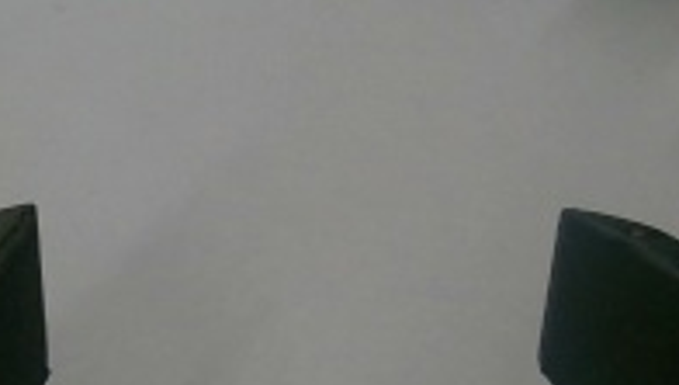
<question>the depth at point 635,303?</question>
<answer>0.093 m</answer>
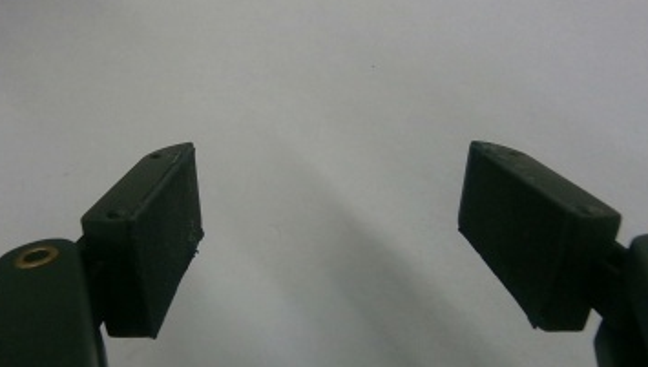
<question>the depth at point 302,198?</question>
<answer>0.155 m</answer>
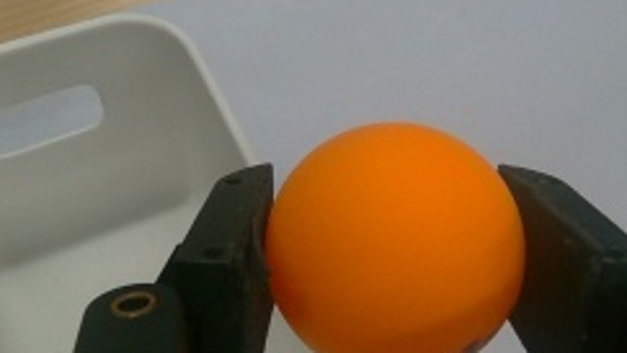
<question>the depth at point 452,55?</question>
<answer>0.307 m</answer>
